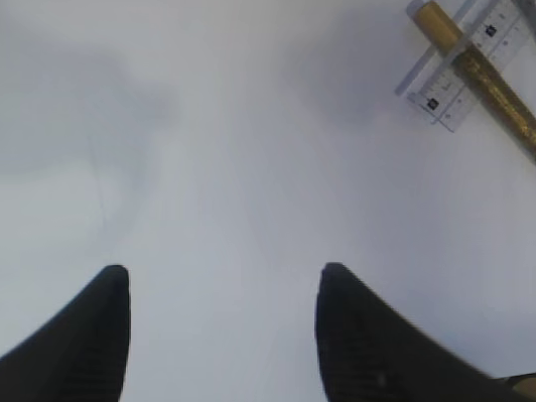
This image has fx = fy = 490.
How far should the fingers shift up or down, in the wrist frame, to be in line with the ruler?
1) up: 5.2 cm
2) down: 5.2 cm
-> 1)
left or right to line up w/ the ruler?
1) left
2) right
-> 2)
